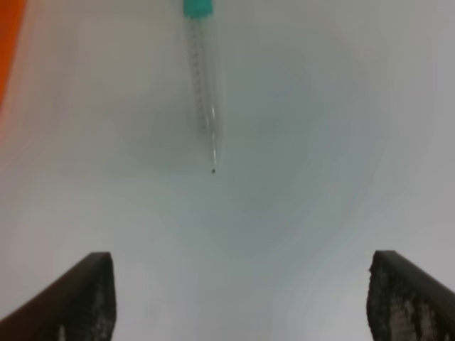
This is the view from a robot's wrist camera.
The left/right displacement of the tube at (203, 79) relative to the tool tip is 2.0 cm to the left.
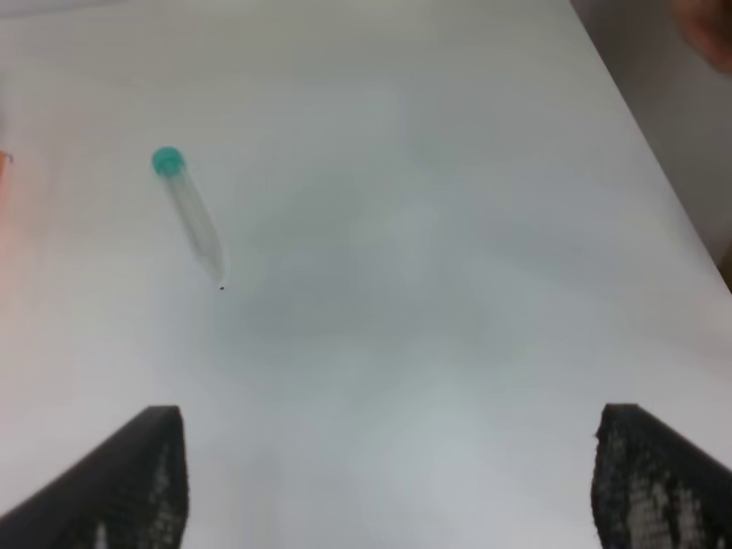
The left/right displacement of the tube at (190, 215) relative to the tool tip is 12.4 cm to the left.
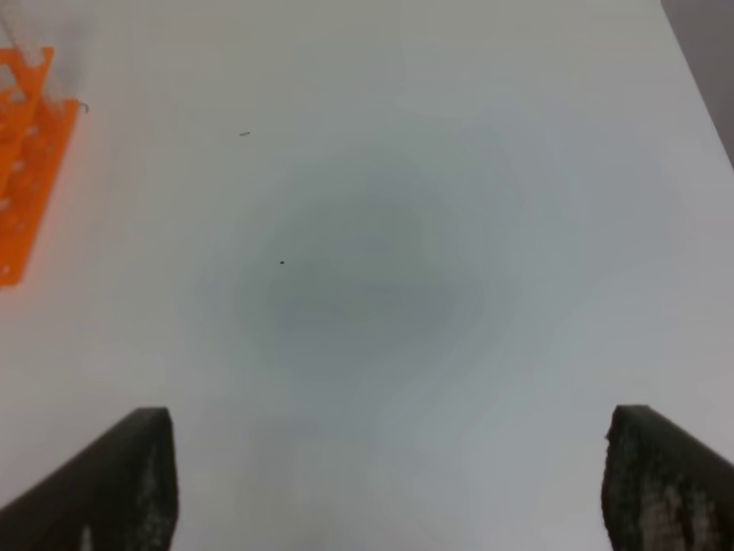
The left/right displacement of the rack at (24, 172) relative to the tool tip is 22.9 cm to the left.
